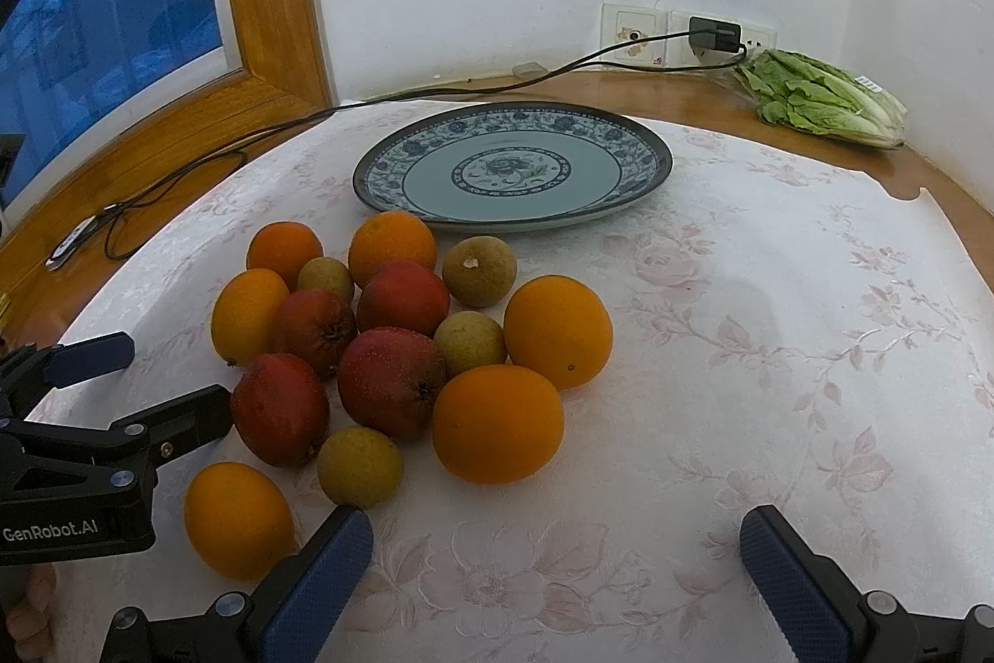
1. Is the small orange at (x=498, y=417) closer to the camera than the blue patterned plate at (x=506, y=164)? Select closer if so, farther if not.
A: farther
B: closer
B
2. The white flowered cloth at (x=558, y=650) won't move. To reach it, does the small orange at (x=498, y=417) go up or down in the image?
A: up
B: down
B
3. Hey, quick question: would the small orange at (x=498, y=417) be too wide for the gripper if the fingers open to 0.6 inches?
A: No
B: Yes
B
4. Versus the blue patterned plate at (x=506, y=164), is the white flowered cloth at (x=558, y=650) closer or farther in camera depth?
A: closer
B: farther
A
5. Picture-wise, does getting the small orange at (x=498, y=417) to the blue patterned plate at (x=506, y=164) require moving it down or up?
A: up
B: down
A
